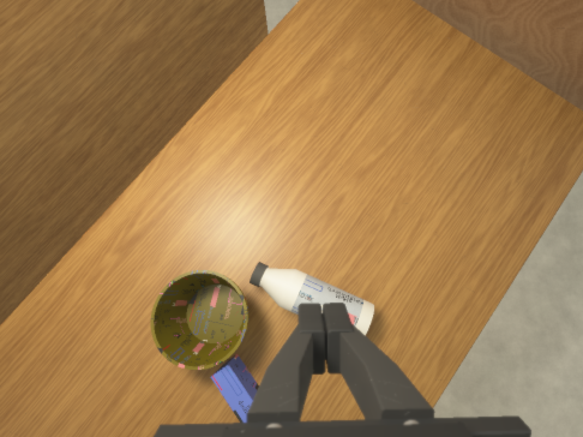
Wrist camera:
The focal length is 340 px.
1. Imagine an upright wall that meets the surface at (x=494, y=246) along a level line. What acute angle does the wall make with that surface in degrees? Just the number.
90
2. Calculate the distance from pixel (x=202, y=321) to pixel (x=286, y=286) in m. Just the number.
0.131
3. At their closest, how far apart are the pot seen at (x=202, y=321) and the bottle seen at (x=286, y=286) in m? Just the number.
0.014
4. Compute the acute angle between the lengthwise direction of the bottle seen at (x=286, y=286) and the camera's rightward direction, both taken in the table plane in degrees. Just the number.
25
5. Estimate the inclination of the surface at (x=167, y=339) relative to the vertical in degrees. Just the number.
7
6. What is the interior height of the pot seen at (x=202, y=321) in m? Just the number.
0.073
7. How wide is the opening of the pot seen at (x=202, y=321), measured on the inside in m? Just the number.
0.101
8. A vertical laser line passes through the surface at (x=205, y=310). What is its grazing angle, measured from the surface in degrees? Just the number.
90
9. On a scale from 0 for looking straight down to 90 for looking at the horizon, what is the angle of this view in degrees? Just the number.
11
